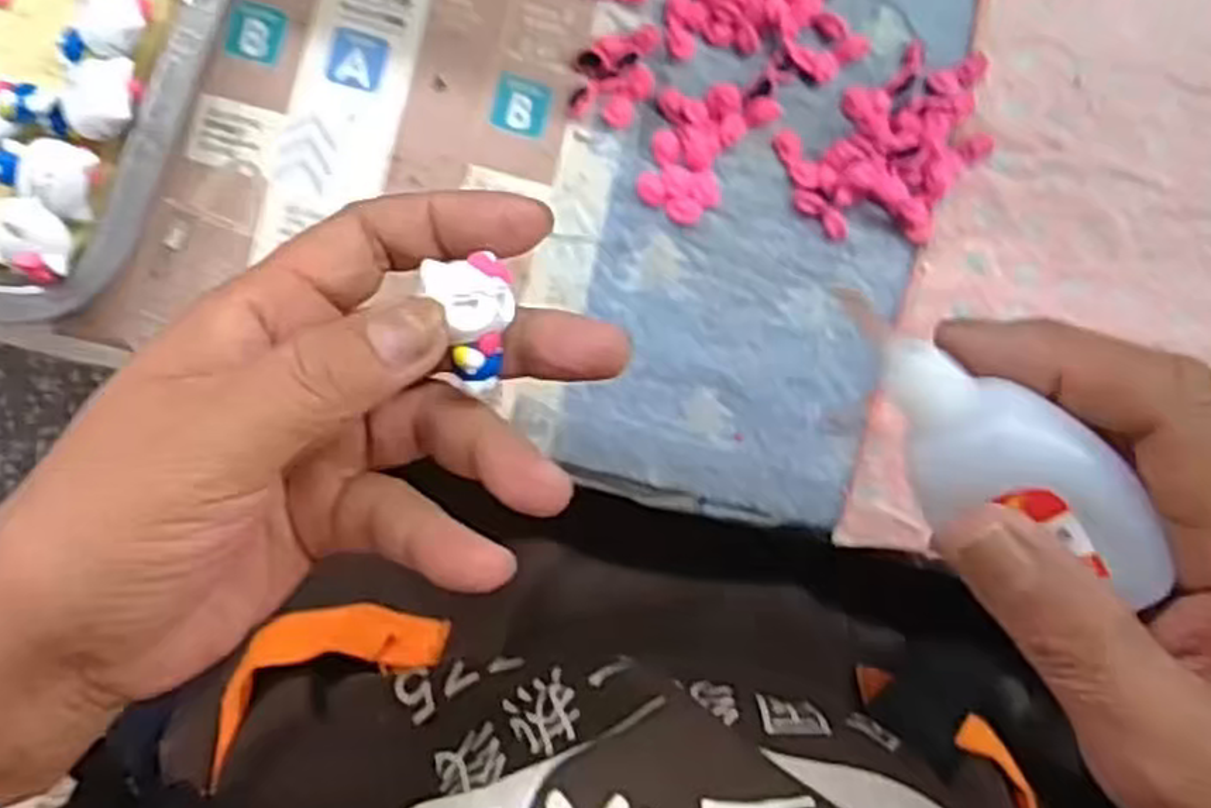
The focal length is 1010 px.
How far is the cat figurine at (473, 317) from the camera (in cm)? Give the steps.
Endpoints: (460, 260), (486, 399)
Physical size ≈ 3.6 cm
Size in pixels = √((486 - 460)² + (399 - 260)²) = 141 px
Depth = focal length · physical size / size in pixels = 1010 · 3.6 / 141 = 25.8 cm
